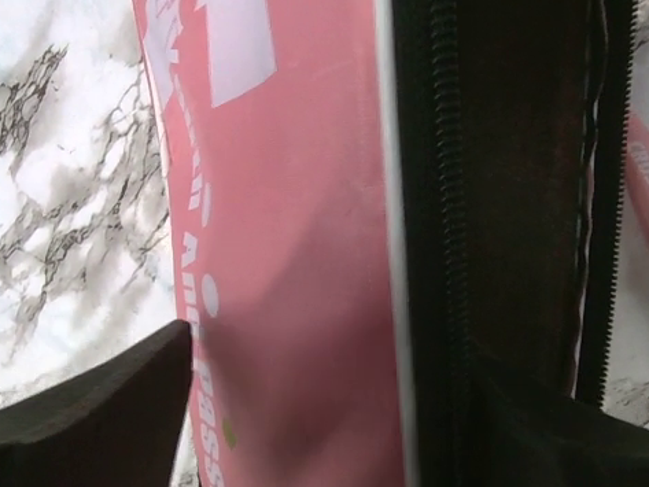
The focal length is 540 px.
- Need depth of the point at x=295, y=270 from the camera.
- Its depth is about 0.113 m.
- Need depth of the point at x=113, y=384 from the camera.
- Its depth is about 0.097 m.
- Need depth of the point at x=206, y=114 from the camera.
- Its depth is about 0.137 m.
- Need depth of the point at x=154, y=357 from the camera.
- Its depth is about 0.114 m.
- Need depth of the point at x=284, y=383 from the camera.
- Its depth is about 0.121 m.
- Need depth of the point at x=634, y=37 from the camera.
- Its depth is about 0.188 m.
